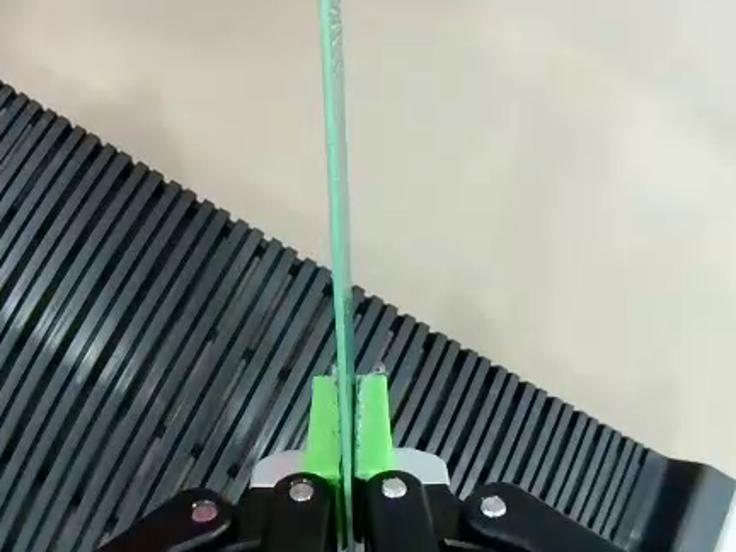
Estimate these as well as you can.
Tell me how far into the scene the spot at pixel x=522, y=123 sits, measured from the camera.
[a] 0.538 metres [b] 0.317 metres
b

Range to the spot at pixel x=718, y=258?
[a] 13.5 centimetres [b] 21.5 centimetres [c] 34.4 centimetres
c

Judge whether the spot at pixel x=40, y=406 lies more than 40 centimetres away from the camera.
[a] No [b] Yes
a

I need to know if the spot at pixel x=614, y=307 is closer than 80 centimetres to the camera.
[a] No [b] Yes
b

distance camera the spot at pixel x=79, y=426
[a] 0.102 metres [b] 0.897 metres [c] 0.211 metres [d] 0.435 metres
c

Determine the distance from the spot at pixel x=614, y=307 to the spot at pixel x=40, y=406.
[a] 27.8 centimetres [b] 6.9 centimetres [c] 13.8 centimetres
a

